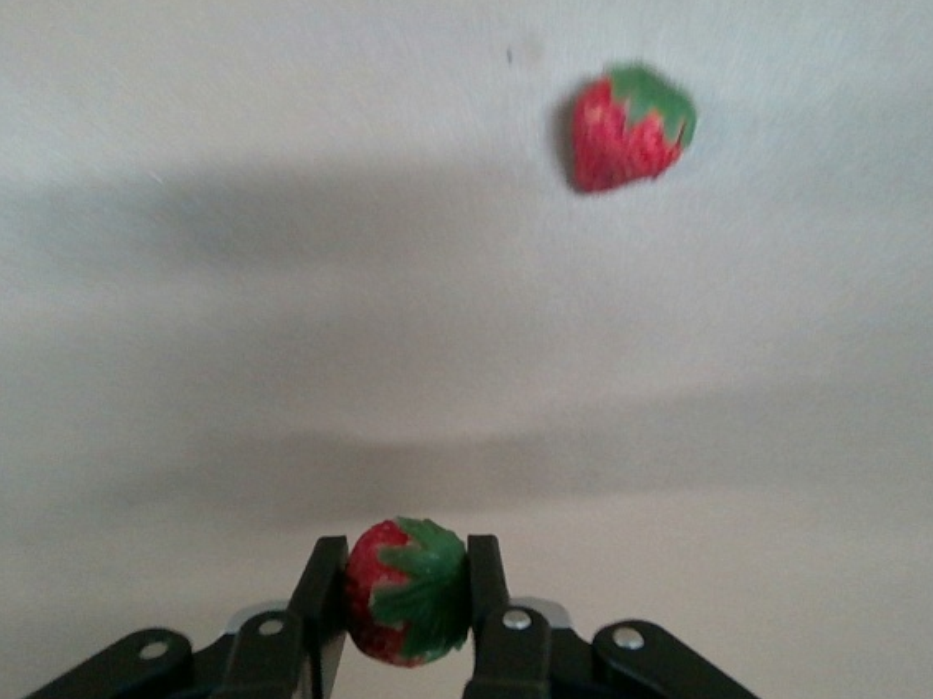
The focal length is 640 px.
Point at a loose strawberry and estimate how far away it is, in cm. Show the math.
Position in the image: (628, 129)
Opposite edges: (566, 130), (696, 123)
Apparent size = √((696 - 566)² + (130 - 123)²) = 130 px
Actual size ≈ 3.4 cm
Distance from the camera = focal length × actual size / apparent size = 640 × 3.4 / 130 = 16.7 cm
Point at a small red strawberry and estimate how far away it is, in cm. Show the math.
Position in the image: (408, 595)
Opposite edges: (408, 518), (408, 666)
Apparent size = 666 - 518 = 148 px
Actual size ≈ 3.2 cm
Distance from the camera = focal length × actual size / apparent size = 640 × 3.2 / 148 = 13.8 cm
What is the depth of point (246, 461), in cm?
21.8
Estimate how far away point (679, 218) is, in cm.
19.5
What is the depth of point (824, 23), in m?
0.179
